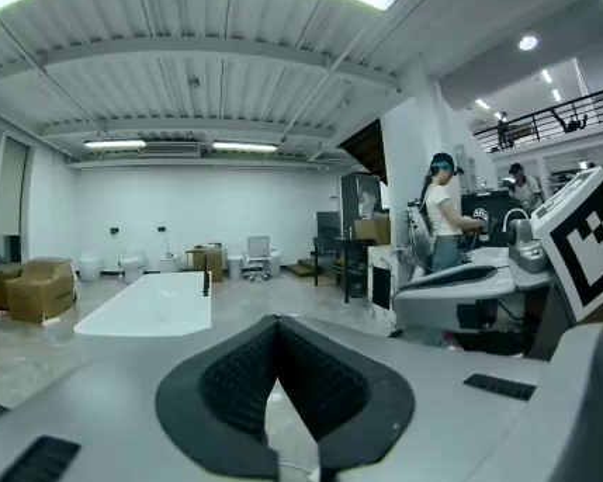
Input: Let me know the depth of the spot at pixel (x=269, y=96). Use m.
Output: From where the picture was taken, the spot at pixel (x=269, y=96) is about 2.54 metres away.
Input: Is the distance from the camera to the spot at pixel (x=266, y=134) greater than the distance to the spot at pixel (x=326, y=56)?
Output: Yes.
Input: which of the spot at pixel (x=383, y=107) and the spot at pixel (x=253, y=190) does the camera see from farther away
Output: Between the spot at pixel (x=253, y=190) and the spot at pixel (x=383, y=107), the one that lies farther from the camera is the spot at pixel (x=253, y=190).
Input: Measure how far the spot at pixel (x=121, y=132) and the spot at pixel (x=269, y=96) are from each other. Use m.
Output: Between the spot at pixel (x=121, y=132) and the spot at pixel (x=269, y=96), the distance is 2.78 metres.
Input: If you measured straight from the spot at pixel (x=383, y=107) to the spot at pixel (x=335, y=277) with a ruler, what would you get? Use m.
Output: The spot at pixel (x=383, y=107) and the spot at pixel (x=335, y=277) are 2.98 metres apart.
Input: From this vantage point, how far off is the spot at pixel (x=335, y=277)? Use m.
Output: The spot at pixel (x=335, y=277) lies at roughly 4.08 metres from the camera.
